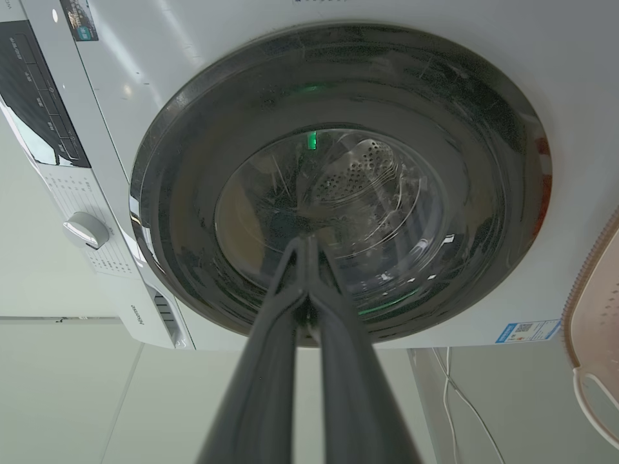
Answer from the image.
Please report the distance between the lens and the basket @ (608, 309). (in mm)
448 millimetres.
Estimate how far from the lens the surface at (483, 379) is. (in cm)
95.0 centimetres.
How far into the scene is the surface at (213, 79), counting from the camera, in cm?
27.8 centimetres.
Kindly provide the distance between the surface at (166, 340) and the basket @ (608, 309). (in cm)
71.5 centimetres.
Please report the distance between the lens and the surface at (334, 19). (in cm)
28.5 centimetres.
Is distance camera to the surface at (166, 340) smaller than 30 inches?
Yes.
